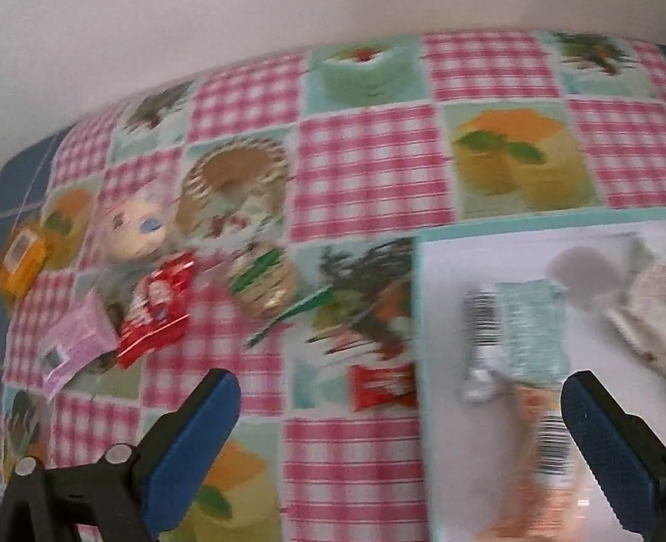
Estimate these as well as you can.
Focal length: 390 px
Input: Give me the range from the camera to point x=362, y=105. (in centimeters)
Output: 31.8 centimeters.
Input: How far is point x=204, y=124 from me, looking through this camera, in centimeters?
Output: 35.5 centimeters.
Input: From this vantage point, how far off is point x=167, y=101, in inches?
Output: 15.0 inches.
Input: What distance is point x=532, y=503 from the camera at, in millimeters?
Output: 144 millimeters.
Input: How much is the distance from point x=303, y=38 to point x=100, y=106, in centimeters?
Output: 32.5 centimeters.
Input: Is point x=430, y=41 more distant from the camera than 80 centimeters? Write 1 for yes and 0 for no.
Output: 0
